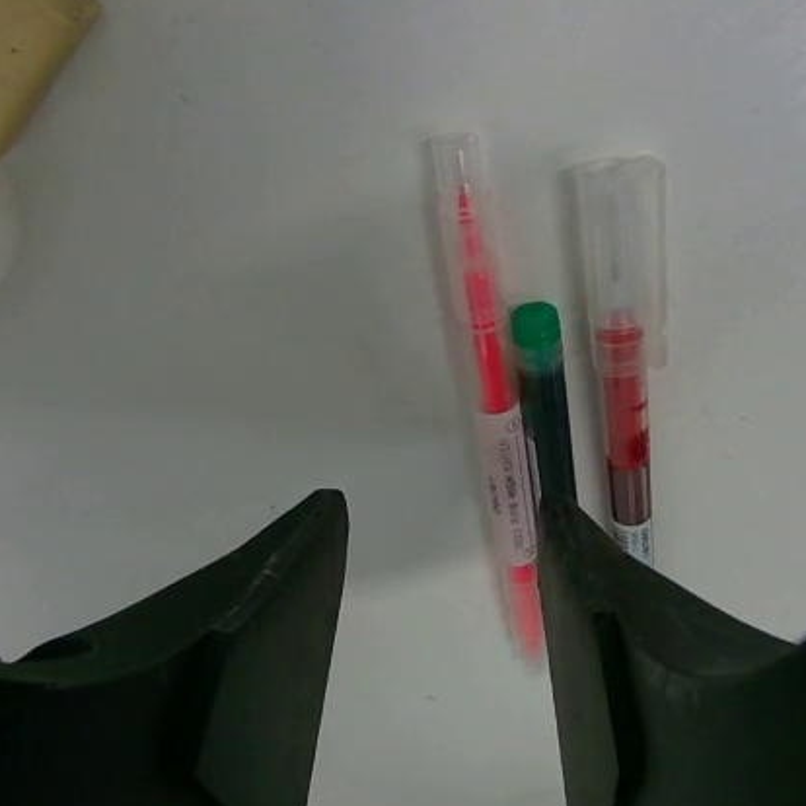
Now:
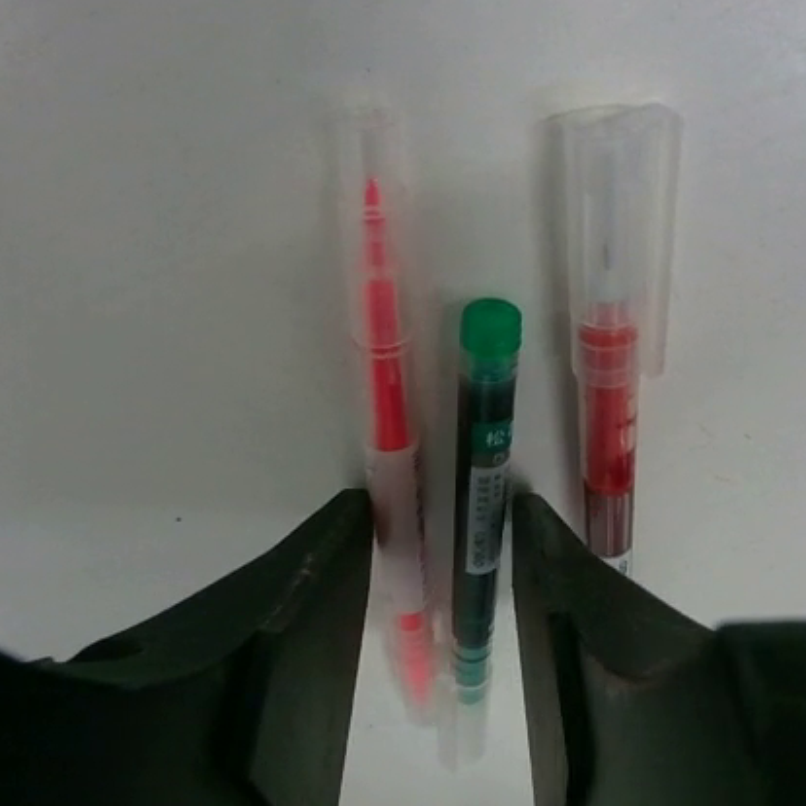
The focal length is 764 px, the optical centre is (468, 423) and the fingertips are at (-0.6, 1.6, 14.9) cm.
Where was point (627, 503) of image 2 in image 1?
[645, 476]
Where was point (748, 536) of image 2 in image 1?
[752, 505]
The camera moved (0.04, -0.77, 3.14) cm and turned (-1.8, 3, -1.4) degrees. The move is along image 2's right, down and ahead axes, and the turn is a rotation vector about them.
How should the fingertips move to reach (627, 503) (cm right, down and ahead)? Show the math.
Match in image 1: (645, 476)
Lens distortion: small
Without the rotation = (645, 476) rotated by (1.8, -3, 1.4) degrees = (602, 455)
Shift in y = 455 - 503 = -48 px
Pixels from centre = 455 - 423 = 32 px
Depth = (focal length * move down - pixels from centre * move ahead) / shift = (764 * (-0.77) - 32 * 3.14) / (-48) = (-588.28 - 100.48) / (-48) = -688.76 / (-48) = 14.3 cm
Right of the camera = (x - centre x) * depth / focal length = (627 - 468) * 14.3 / 764 = 3.0 cm
Down from the camera = (y - centre y) * depth / focal length = (503 - 423) * 14.3 / 764 = 1.5 cm
Offset = (right, down, depth) - fingertips = (3.0, 1.5, 14.3) - (-0.6, 1.6, 14.9) = (3.6, -0.1, -0.6) cm
If I closed now, would that point be between the fingertips? maybe
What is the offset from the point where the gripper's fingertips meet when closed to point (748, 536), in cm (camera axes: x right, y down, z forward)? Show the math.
Match in image 1: (752, 505)
Lens distortion: small
Without the rotation = (752, 505) rotated by (1.8, -3, 1.4) degrees = (705, 486)
Shift in y = 486 - 536 = -50 px
Pixels from centre = 486 - 423 = 63 px
Depth = (focal length * move down - pixels from centre * move ahead) / shift = (764 * (-0.77) - 63 * 3.14) / (-50) = (-588.28 - 197.82) / (-50) = -786.1 / (-50) = 15.7 cm
Right of the camera = (x - centre x) * depth / focal length = (748 - 468) * 15.7 / 764 = 5.8 cm
Down from the camera = (y - centre y) * depth / focal length = (536 - 423) * 15.7 / 764 = 2.3 cm
Offset = (right, down, depth) - fingertips = (5.8, 2.3, 15.7) - (-0.6, 1.6, 14.9) = (6.4, 0.7, 0.8) cm
If I closed now, would that point be between the fingertips? no
